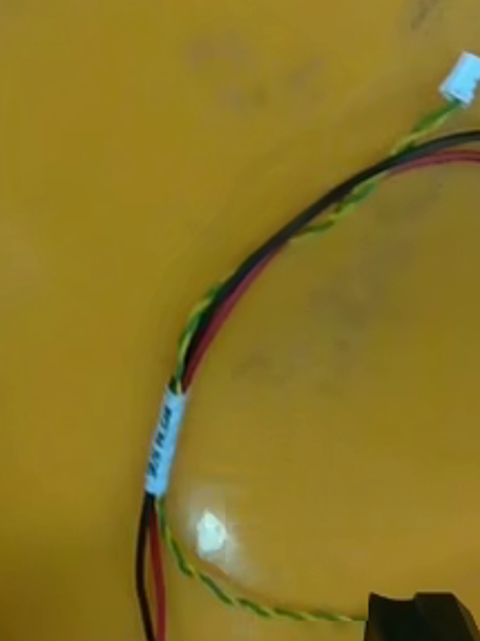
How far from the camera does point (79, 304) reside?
0.548ft

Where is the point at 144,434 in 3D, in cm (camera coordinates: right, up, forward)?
(-2.0, -2.3, 18.2)

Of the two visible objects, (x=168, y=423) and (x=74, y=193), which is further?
(x=168, y=423)

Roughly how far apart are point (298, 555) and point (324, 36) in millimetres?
110

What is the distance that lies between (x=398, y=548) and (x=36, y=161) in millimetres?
112

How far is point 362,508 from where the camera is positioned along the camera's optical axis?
194mm

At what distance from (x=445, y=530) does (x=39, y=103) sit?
0.402 ft

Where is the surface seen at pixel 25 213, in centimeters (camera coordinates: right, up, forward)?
(-3.9, 1.9, 15.8)

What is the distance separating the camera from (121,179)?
15.6 cm

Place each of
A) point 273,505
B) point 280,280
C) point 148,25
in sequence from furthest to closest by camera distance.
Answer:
point 273,505
point 280,280
point 148,25

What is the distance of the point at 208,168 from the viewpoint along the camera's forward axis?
15.6 centimetres

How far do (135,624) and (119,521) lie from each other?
0.03 meters

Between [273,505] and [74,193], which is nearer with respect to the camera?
[74,193]

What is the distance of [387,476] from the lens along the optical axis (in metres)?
0.19

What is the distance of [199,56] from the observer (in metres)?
0.15

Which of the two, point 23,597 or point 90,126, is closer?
point 90,126

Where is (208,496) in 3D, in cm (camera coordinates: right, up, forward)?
(-0.7, -3.6, 19.0)

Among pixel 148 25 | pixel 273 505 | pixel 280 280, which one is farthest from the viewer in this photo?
pixel 273 505

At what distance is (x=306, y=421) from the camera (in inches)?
7.19

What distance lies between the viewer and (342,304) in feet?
0.56

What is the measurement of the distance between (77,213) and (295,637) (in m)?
0.11

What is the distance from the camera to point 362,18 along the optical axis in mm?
146

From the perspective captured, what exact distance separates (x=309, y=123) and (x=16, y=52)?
52 millimetres
